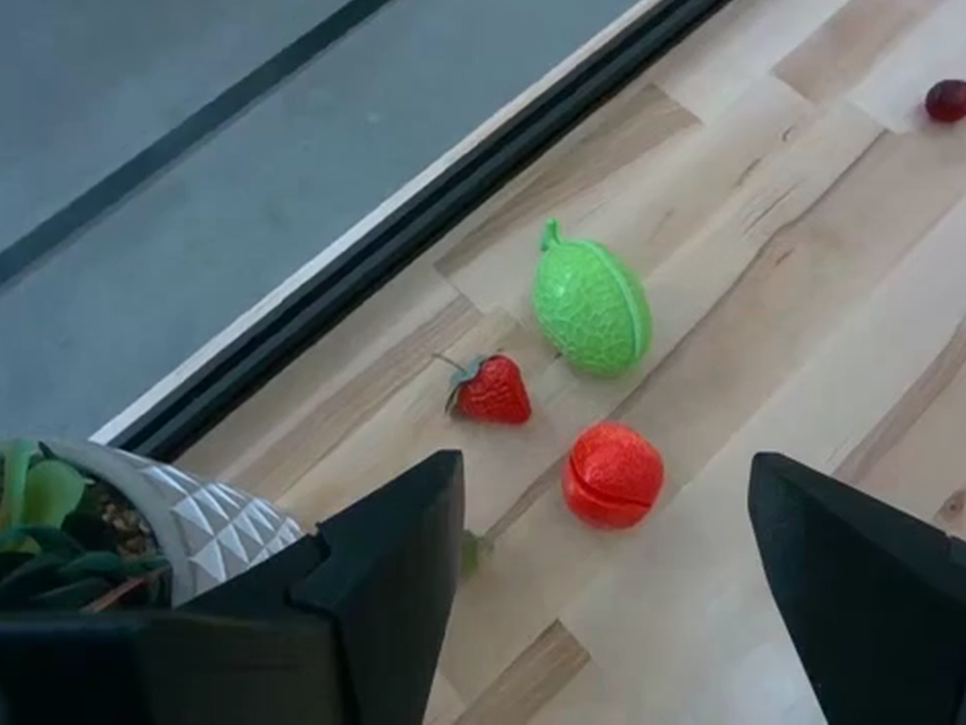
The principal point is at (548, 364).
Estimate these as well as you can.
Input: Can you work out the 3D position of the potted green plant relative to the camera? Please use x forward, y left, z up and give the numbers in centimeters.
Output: (16.7, 13.6, -3.8)
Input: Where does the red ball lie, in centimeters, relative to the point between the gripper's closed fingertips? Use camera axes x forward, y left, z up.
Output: (16.5, -1.7, -2.6)
